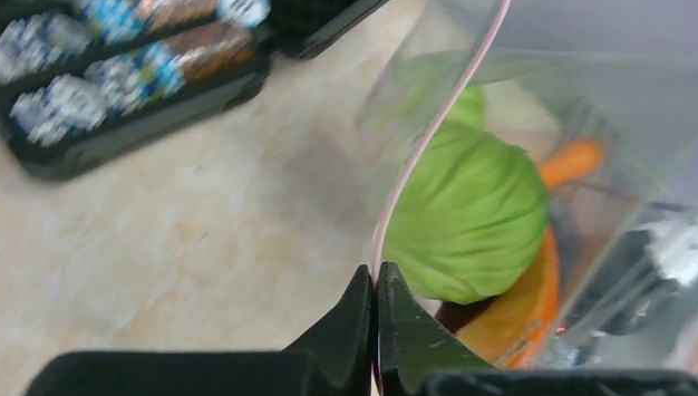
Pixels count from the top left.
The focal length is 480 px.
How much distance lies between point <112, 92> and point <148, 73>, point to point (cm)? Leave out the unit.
2.9
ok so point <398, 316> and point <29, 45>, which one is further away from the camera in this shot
point <29, 45>
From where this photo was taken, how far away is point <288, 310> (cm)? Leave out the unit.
41.8
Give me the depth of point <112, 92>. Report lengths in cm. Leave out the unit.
35.6
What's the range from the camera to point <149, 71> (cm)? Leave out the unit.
36.6
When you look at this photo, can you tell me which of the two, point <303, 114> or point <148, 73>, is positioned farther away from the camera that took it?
point <303, 114>
